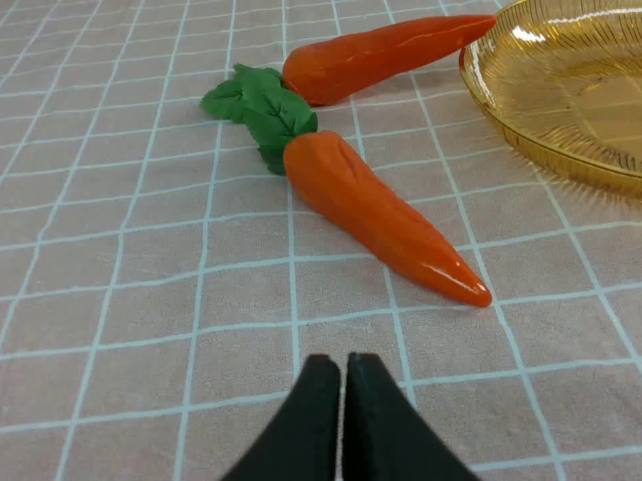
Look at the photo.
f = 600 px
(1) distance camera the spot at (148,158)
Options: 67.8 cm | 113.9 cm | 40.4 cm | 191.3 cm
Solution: 40.4 cm
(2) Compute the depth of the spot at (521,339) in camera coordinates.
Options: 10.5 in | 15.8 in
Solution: 10.5 in
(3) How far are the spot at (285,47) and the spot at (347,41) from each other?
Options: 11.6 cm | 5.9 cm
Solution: 11.6 cm
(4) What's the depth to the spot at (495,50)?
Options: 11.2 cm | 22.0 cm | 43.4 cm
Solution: 43.4 cm
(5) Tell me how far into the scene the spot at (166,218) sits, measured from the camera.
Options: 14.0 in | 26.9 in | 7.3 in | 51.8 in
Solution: 14.0 in
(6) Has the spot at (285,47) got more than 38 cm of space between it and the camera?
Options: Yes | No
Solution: Yes
